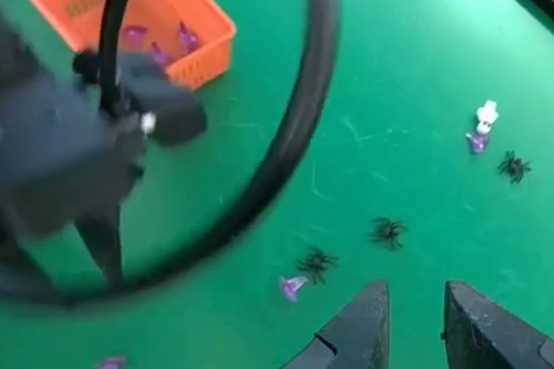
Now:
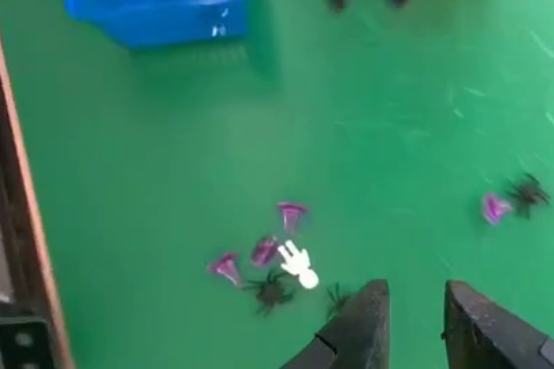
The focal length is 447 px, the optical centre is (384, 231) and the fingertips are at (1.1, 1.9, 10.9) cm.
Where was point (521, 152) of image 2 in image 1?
[300, 229]
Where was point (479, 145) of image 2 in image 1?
[264, 238]
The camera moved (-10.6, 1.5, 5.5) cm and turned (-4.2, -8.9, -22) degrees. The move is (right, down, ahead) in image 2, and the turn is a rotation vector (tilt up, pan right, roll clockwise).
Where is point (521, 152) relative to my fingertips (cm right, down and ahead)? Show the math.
Same point in image 1: (300, 229)
Lens distortion: small
Without the rotation = (300, 229) rotated by (4.2, 8.9, 22) degrees = (381, 179)
Shift in x = 381 − 521 = -140 px
Pixels from centre = 381 − 384 = -3 px
Depth = (focal length × move right − pixels from centre × move ahead) ÷ shift = (447 × (-10.6) − (-3) × 5.5) ÷ (-140) = (-4738.2 − (-16.5)) ÷ (-140) = -4721.7 ÷ (-140) = 33.7 cm
Right of the camera = (x − centre x) × depth ÷ focal length = (521 − 384) × 33.7 ÷ 447 = 10.3 cm
Down from the camera = (y − centre y) × depth ÷ focal length = (152 − 231) × 33.7 ÷ 447 = -6.0 cm
Offset = (right, down, depth) − fingertips = (10.3, -6.0, 33.7) − (1.1, 1.9, 10.9) = (9.2, -7.9, 22.8) cm
Would the fingertips close on that exact spot? no
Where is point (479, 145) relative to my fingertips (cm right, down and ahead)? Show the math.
Same point in image 1: (264, 238)
Lens distortion: small
Without the rotation = (264, 238) rotated by (4.2, 8.9, 22) degrees = (346, 175)
Shift in x = 346 − 479 = -133 px
Pixels from centre = 346 − 384 = -38 px
Depth = (focal length × move right − pixels from centre × move ahead) ÷ shift = (447 × (-10.6) − (-38) × 5.5) ÷ (-133) = (-4738.2 − (-209)) ÷ (-133) = -4529.2 ÷ (-133) = 34.1 cm
Right of the camera = (x − centre x) × depth ÷ focal length = (479 − 384) × 34.1 ÷ 447 = 7.2 cm
Down from the camera = (y − centre y) × depth ÷ focal length = (145 − 231) × 34.1 ÷ 447 = -6.6 cm
Offset = (right, down, depth) − fingertips = (7.2, -6.6, 34.1) − (1.1, 1.9, 10.9) = (6.1, -8.5, 23.2) cm
Would the fingertips close on that exact spot? no
